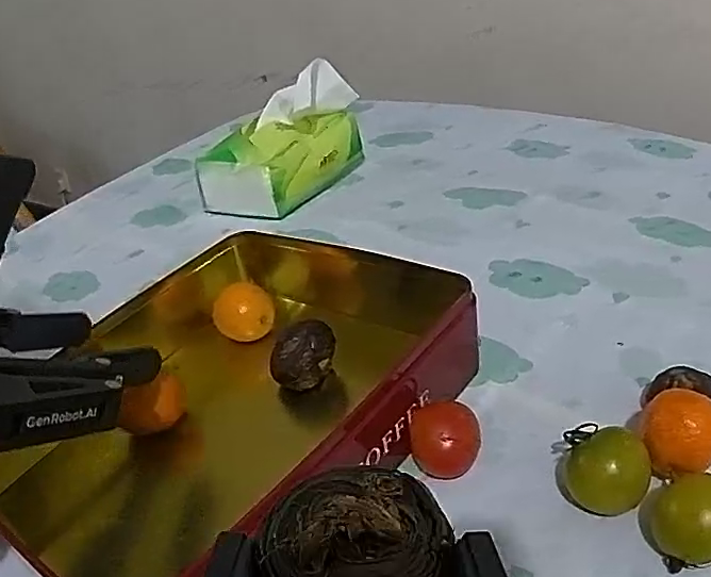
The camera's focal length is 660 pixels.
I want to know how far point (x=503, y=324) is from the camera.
37.6 centimeters

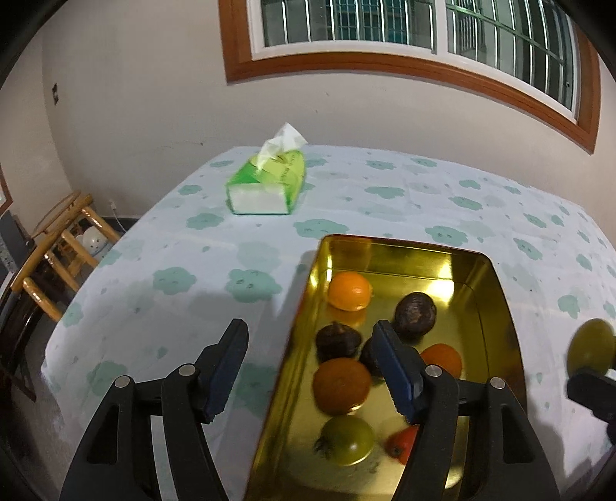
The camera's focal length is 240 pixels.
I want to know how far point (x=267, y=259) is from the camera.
27.5 centimeters

